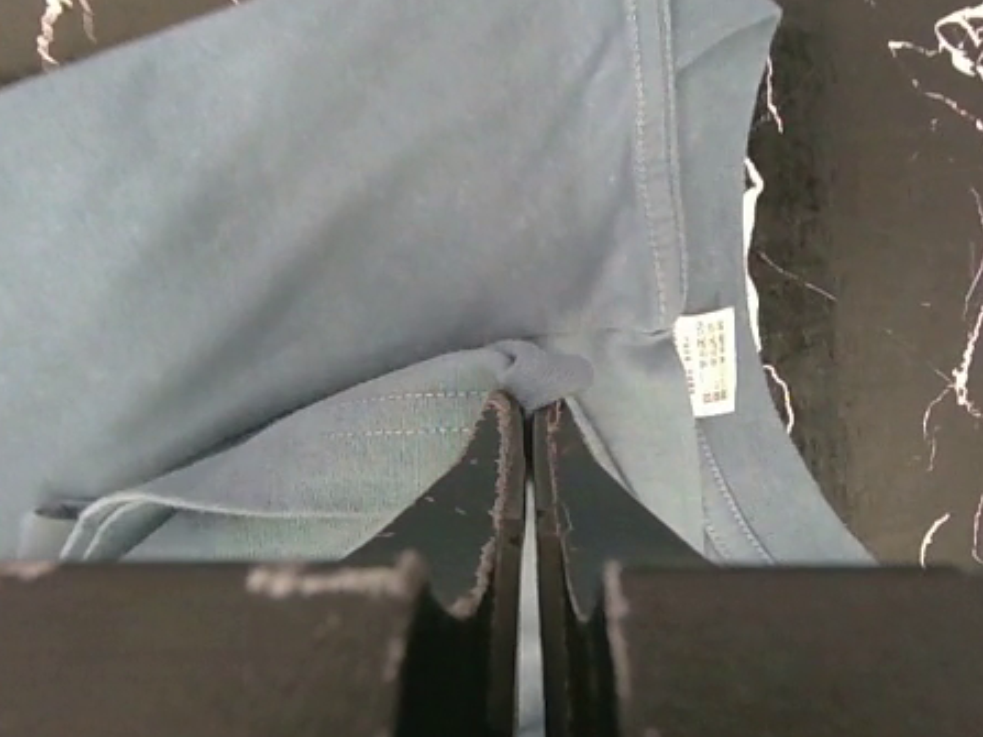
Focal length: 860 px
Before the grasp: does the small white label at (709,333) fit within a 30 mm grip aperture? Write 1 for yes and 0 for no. 1
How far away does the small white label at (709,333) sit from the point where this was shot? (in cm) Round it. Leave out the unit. 21
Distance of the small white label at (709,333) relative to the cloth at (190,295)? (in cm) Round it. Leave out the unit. 13
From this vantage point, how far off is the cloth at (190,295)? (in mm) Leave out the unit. 206
